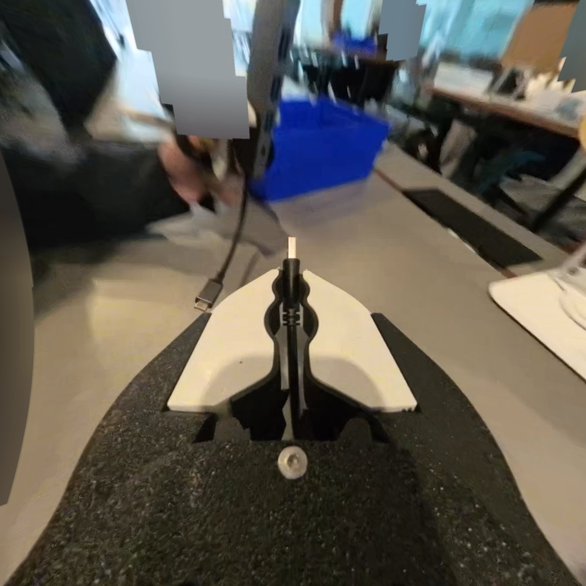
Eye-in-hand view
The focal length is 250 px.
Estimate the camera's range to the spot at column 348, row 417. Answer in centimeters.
6.5 cm
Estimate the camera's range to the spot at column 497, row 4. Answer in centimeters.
311.3 cm
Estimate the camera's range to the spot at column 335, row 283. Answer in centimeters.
30.1 cm
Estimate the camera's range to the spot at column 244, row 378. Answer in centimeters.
6.9 cm
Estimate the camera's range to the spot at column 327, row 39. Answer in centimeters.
292.7 cm
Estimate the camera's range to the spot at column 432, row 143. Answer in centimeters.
212.5 cm
